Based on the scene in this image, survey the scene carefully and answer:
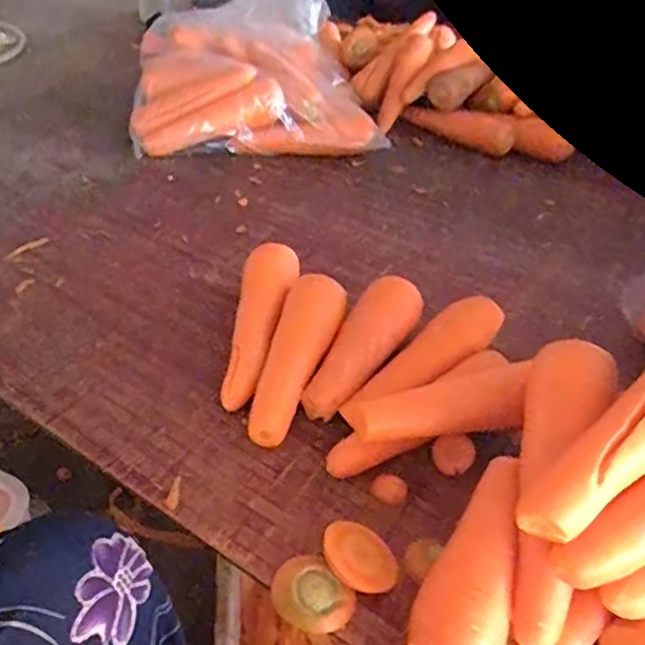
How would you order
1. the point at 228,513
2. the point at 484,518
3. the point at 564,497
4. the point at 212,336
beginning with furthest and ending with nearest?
1. the point at 212,336
2. the point at 228,513
3. the point at 484,518
4. the point at 564,497

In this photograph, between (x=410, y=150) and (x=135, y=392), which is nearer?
(x=135, y=392)

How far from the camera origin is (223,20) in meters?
1.10

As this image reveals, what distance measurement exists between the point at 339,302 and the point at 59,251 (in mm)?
333

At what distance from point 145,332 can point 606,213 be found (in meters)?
0.60

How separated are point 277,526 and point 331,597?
0.234 feet

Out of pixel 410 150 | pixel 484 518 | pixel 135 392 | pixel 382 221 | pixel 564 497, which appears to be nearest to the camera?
pixel 564 497

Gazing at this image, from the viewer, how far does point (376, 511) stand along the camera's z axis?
1.633 ft

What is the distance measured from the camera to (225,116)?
894 mm

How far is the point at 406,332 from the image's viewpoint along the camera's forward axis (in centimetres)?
61.6

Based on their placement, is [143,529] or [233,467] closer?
[233,467]

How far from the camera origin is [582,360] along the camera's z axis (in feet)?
1.51

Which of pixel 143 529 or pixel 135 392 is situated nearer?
pixel 135 392

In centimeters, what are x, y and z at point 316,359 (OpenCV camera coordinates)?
(-0.7, 3.4, 58.0)

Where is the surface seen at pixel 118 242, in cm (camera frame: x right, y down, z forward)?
(-23.7, -9.2, 74.2)

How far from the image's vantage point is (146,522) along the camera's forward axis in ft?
2.83

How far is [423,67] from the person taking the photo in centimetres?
105.3

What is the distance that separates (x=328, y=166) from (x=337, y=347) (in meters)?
0.42

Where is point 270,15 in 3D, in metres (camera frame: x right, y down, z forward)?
(-0.091, -0.499, 1.127)

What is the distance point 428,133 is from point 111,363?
25.79 inches

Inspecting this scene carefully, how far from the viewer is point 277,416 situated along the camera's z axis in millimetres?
537

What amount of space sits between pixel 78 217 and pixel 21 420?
0.36 m

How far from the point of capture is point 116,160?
0.89m
